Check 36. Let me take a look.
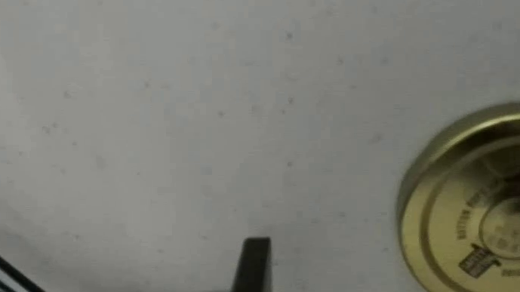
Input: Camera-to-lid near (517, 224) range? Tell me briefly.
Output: Roughly 14.6 centimetres.
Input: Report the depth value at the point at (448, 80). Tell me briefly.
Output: 14.1 centimetres.
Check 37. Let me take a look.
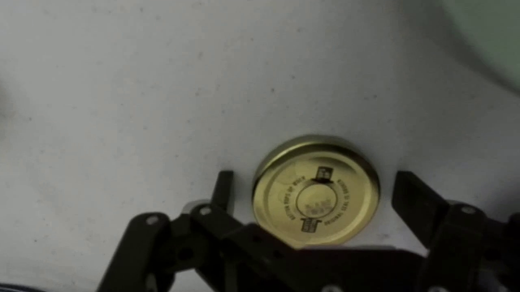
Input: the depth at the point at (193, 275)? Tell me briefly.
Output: Around 18.0 centimetres.
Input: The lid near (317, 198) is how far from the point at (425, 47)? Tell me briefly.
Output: ~8.6 centimetres
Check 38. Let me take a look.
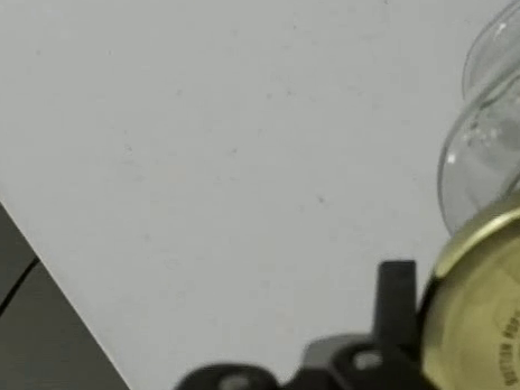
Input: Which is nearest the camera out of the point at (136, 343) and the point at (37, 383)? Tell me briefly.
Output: The point at (136, 343), it seems.
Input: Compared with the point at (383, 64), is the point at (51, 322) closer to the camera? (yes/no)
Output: no
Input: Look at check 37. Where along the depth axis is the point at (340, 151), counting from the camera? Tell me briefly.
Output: Close to 14.5 centimetres.
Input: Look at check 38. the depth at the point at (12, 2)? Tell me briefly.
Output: About 37.5 centimetres.
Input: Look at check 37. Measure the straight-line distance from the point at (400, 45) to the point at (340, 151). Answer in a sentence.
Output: The distance is about 5.4 centimetres.
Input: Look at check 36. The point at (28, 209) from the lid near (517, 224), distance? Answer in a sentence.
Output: I get 14.4 centimetres.
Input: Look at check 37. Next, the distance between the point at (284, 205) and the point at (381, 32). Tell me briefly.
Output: Somewhere around 9.3 centimetres.
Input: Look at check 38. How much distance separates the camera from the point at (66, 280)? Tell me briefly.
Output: Maybe 42.1 centimetres.
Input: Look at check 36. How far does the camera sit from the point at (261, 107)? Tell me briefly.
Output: 15.2 centimetres from the camera.
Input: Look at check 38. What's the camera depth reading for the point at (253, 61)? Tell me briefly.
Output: Maybe 35.0 centimetres.
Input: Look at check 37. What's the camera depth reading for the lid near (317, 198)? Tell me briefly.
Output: 15.4 centimetres or so.
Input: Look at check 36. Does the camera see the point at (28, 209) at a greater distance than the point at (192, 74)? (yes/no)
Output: yes
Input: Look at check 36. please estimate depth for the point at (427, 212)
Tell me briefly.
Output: Depth: 14.8 centimetres.
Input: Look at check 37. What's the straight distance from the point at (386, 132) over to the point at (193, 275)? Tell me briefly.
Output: Roughly 13.7 centimetres.
